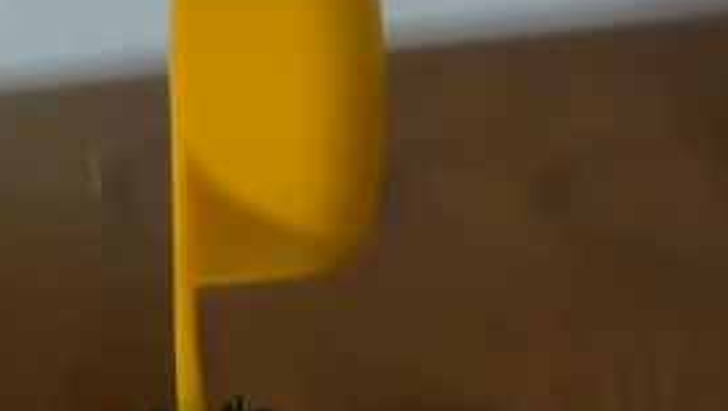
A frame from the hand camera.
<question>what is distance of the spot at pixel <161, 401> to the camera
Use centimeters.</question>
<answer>41</answer>
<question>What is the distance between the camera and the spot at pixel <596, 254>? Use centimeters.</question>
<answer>37</answer>
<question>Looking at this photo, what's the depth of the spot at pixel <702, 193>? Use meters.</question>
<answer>0.36</answer>
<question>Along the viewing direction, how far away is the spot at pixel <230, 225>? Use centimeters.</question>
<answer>11</answer>
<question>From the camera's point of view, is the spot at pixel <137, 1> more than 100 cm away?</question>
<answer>no</answer>
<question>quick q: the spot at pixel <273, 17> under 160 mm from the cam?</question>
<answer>yes</answer>
